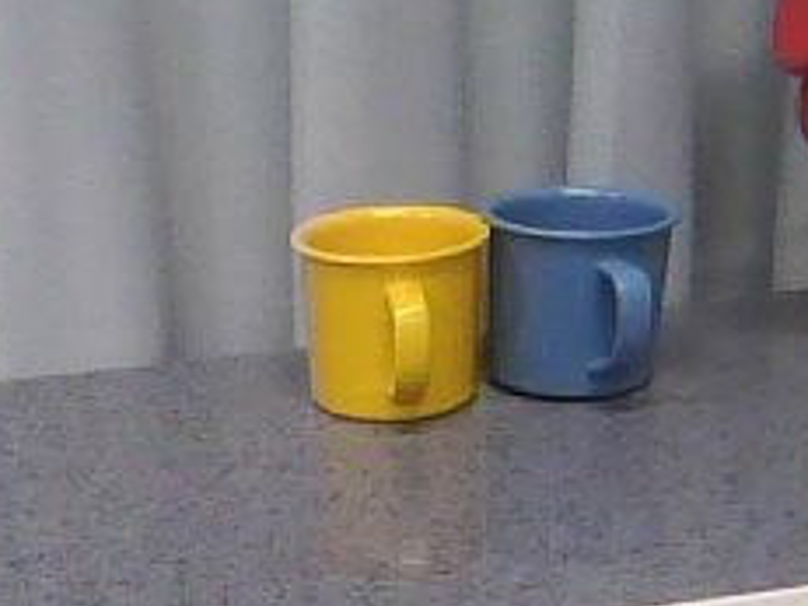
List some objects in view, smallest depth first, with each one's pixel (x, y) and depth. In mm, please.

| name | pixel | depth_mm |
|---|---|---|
| yellow mug | [393, 292] | 642 |
| blue mug | [575, 271] | 651 |

